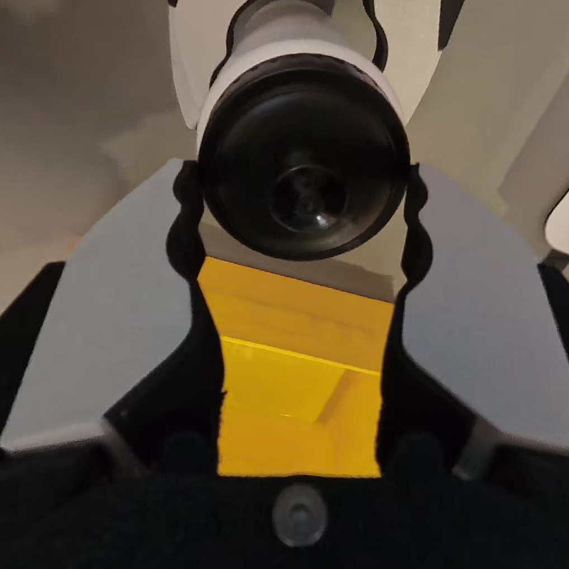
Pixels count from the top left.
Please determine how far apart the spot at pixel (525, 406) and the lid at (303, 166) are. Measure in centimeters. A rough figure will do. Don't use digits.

Eight centimetres.

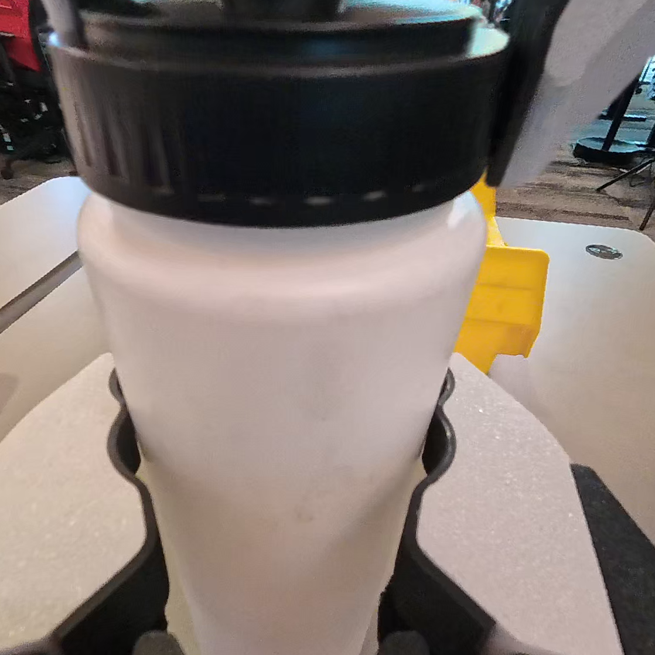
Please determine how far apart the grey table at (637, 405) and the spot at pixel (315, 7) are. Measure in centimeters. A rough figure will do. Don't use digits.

Thirty-five centimetres.

